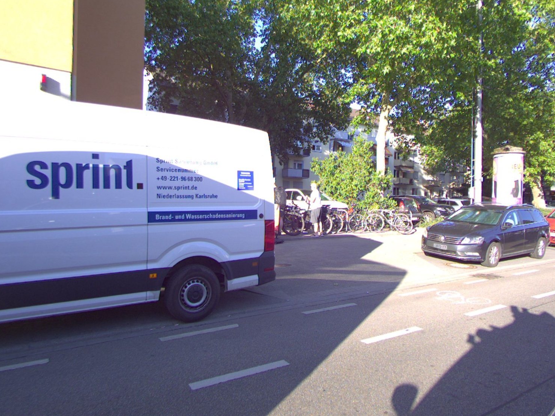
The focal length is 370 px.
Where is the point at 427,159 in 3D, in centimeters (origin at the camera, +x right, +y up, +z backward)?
(2106, 659, -5205)

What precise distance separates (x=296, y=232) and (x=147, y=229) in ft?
26.0

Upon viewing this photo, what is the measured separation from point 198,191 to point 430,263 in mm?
6405

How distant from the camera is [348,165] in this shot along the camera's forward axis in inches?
673

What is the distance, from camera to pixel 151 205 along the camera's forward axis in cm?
448

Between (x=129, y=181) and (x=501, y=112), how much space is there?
2346 centimetres

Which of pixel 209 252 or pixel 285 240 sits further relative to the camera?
pixel 285 240

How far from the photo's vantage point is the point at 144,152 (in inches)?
175

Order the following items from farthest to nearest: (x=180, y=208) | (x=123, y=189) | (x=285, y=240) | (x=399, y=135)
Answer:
(x=399, y=135) → (x=285, y=240) → (x=180, y=208) → (x=123, y=189)

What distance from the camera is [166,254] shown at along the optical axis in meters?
4.55

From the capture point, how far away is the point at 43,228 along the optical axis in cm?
388

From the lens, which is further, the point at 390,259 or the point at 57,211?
the point at 390,259

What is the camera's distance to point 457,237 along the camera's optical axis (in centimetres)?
916

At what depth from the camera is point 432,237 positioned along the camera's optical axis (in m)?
9.44

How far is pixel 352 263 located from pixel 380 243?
319 cm

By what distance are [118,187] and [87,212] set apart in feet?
1.35

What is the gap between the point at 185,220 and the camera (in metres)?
4.65

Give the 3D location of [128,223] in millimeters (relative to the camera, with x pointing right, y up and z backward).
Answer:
(-1709, -170, -4329)

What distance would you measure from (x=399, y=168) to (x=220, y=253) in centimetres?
5933

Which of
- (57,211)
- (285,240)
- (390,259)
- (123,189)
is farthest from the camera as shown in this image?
(285,240)

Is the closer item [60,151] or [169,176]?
[60,151]

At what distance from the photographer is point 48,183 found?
3.85m

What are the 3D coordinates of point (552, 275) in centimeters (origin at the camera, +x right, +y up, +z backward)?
(585, -138, -788)
